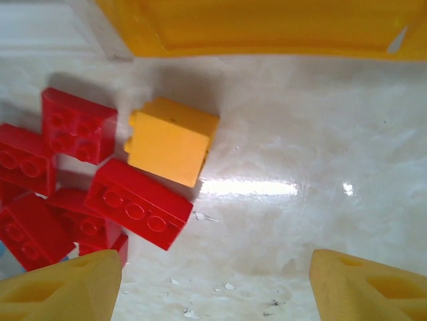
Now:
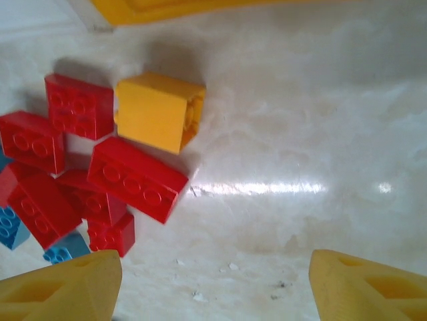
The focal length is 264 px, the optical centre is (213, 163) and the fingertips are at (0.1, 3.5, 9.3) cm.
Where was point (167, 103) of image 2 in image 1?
[188, 139]
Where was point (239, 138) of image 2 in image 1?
[248, 168]
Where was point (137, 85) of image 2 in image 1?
[157, 118]
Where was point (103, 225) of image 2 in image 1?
[97, 248]
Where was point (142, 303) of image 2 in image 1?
[129, 319]
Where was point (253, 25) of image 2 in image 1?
[274, 64]
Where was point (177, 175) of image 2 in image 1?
[183, 202]
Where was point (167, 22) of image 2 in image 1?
[193, 57]
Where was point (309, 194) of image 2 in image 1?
[311, 222]
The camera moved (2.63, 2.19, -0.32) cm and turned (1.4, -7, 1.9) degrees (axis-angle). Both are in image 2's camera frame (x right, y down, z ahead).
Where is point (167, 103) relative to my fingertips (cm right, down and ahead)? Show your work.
In image 1: (188, 139)
Lens distortion: small
Corrected for the turn = (188, 139) rotated by (-1.4, 7, -1.9) degrees = (220, 146)
Parallax in x = 220 − 167 = 53 px
Pixels from centre = 220 − 213 = 7 px
Depth = (focal length × move right − pixels from centre × move ahead) / parallax = (264 × 2.63 − 7 × (-0.32)) / 53 = (694.32 − (-2.24)) / 53 = 696.56 / 53 = 13.1 cm
Right of the camera = (x − centre x) × depth / focal length = (167 − 213) × 13.1 / 264 = -2.3 cm
Down from the camera = (y − centre y) × depth / focal length = (103 − 163) × 13.1 / 264 = -3.0 cm
From the fingertips = (right, down, depth) − fingertips = (-2.3, -3.0, 13.1) − (0.1, 3.5, 9.3) = (-2.4, -6.5, 3.8) cm
If I closed now, would that point be between the fingertips? no
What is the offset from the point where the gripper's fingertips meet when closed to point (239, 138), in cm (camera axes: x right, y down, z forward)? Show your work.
In image 1: (248, 168)
Lens distortion: small
Corrected for the turn = (248, 168) rotated by (-1.4, 7, -1.9) degrees = (282, 173)
Parallax in x = 282 − 239 = 43 px
Pixels from centre = 282 − 213 = 69 px
Depth = (focal length × move right − pixels from centre × move ahead) / parallax = (264 × 2.63 − 69 × (-0.32)) / 43 = (694.32 − (-22.08)) / 43 = 716.4 / 43 = 16.7 cm
Right of the camera = (x − centre x) × depth / focal length = (239 − 213) × 16.7 / 264 = 1.6 cm
Down from the camera = (y − centre y) × depth / focal length = (138 − 163) × 16.7 / 264 = -1.6 cm
From the fingertips = (right, down, depth) − fingertips = (1.6, -1.6, 16.7) − (0.1, 3.5, 9.3) = (1.5, -5.1, 7.4) cm
If I closed now, would that point be between the fingertips? no
